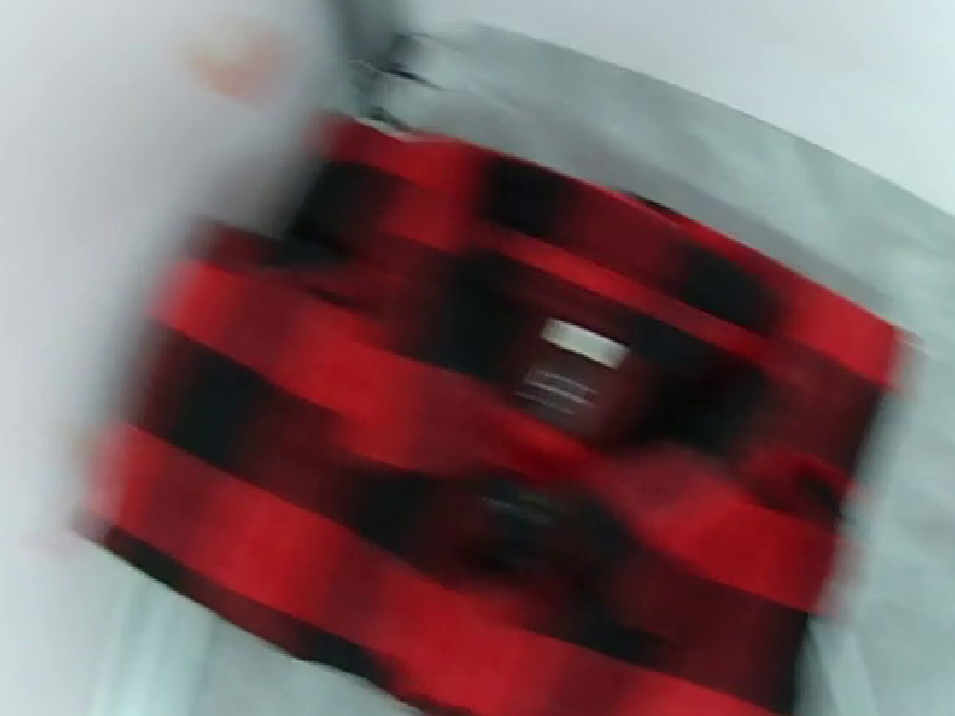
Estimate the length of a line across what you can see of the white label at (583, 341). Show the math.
Physical size ≈ 2.9 cm
Edges: (543, 325), (622, 358)
Size in pixels = √((622 − 543)² + (358 − 325)²) = 86 px
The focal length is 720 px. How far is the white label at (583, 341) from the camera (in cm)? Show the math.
Distance from the camera = focal length × physical size / size in pixels = 720 × 2.9 / 86 = 24.3 cm
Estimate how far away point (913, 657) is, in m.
0.287
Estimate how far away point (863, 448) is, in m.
0.257
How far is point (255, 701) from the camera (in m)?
0.265
